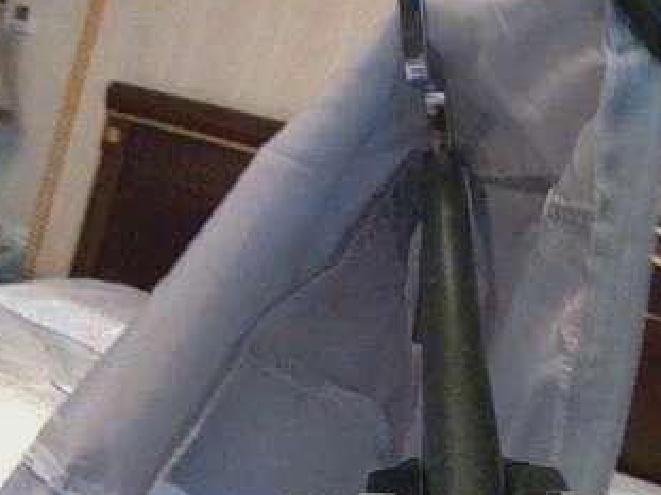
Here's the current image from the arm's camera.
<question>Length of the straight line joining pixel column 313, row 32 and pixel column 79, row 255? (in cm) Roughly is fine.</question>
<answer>Looks like 89 cm.</answer>
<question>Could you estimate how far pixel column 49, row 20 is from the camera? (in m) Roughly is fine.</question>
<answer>2.63 m.</answer>
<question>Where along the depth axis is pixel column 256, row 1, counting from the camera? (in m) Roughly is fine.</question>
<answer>2.28 m from the camera.</answer>
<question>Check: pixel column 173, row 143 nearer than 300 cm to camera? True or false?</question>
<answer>true</answer>
